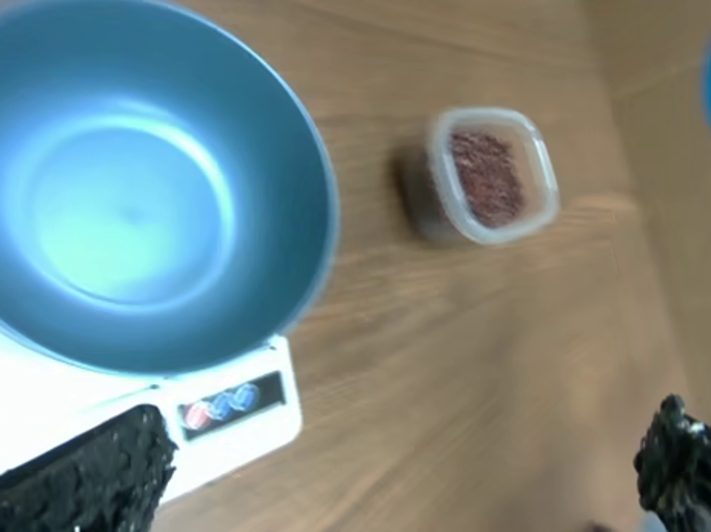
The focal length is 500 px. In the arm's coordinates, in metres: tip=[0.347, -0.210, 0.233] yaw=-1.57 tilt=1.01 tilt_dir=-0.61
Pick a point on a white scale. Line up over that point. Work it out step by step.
White scale: at (39, 400)
Where the gripper would land: (105, 417)
Gap right in the image: about -0.034 m
Gap up in the image: about 0.008 m
Image right, in the arm's axes = (cos(yaw), sin(yaw)) = (cos(-1.57), sin(-1.57)) = (0.001, -1.000)
Image up, in the arm's axes = (-sin(yaw), cos(yaw)) = (1.000, 0.001)
Move = gap right * image right + gap up * image up = -0.034 * (0.001, -1.000) + 0.008 * (1.000, 0.001) = (0.008, 0.034) m
Goal = tip + move = (0.347, -0.210) + (0.008, 0.034) = (0.355, -0.176) m
Distance to move = sqrt(0.008^2 + 0.034^2) = 0.035 m
Lined up to begin with (within 0.02 m)? 0.035 >= 0.02, so no
